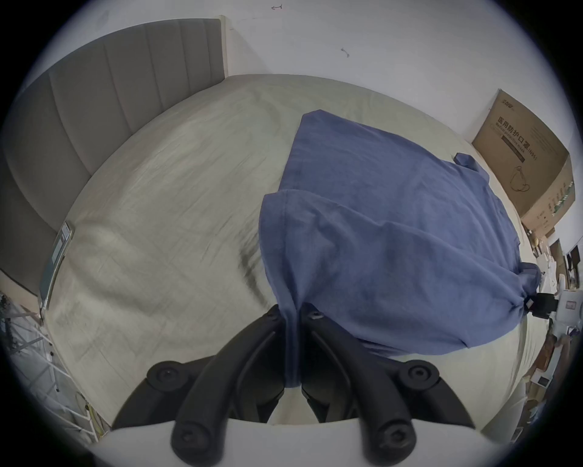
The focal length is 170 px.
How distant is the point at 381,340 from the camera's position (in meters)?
0.124

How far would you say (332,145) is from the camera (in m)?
0.257

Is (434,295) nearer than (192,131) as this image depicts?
Yes

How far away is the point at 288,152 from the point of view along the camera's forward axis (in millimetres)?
225

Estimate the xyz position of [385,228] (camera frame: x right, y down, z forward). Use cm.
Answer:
(10.5, -0.6, 17.5)

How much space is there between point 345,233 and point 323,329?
11.0 centimetres

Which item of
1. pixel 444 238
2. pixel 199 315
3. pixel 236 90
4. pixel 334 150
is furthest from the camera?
pixel 236 90

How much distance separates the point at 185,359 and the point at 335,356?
120mm

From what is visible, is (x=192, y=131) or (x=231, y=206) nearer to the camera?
(x=231, y=206)

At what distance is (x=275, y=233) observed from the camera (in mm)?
165

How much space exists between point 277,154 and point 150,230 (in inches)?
7.30

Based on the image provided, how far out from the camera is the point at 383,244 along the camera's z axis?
6.62 inches

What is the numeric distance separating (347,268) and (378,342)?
7.8cm

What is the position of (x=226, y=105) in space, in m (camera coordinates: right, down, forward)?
(-0.158, -0.312, 0.326)

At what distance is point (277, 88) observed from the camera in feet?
1.366

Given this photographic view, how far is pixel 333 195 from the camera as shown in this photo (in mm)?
202

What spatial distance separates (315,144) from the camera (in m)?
0.256

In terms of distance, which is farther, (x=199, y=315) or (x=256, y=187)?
(x=256, y=187)

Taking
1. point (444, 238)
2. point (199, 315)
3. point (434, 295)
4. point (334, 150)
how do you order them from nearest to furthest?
point (199, 315), point (434, 295), point (444, 238), point (334, 150)

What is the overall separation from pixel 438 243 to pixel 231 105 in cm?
48.9

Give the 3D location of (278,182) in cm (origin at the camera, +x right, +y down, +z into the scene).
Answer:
(-1.5, -6.0, 19.3)

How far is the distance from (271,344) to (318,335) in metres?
0.023

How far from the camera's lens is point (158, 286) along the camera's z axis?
0.124m
